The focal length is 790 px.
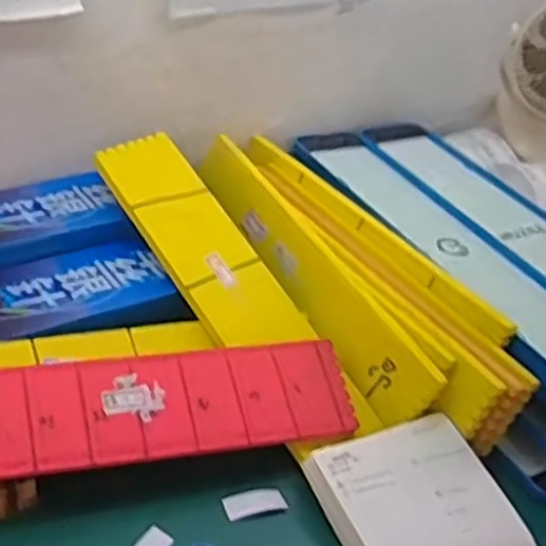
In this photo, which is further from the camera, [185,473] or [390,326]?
[390,326]

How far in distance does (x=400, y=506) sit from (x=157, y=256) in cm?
28.5

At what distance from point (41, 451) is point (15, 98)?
0.34 m

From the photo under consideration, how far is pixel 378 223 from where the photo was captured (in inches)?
30.72

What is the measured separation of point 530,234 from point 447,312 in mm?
187

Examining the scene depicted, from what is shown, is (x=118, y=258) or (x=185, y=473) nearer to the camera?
(x=185, y=473)

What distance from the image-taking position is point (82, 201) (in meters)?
0.73

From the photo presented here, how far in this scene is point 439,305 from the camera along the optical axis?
703 mm

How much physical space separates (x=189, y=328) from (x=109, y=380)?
0.328ft

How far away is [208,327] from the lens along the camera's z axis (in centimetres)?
66.8

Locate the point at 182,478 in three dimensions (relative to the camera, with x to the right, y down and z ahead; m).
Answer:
(-0.071, 0.158, 0.597)

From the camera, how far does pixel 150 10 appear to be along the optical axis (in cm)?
71.9

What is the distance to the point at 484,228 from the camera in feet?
2.72

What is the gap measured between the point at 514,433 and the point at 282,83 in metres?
0.42

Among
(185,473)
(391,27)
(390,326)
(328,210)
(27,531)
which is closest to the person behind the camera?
(27,531)

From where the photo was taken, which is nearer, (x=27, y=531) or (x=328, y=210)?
(x=27, y=531)

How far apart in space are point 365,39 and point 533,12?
0.741 ft

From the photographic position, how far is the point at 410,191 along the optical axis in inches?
34.31

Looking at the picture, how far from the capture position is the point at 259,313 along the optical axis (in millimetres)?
691

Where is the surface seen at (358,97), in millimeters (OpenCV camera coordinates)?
(93, -201, 937)

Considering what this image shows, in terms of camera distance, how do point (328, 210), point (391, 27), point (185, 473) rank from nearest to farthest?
point (185, 473), point (328, 210), point (391, 27)

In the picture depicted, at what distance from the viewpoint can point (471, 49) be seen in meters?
0.98

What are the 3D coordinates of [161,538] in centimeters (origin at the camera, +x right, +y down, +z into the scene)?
(-8.1, 19.1, 55.7)
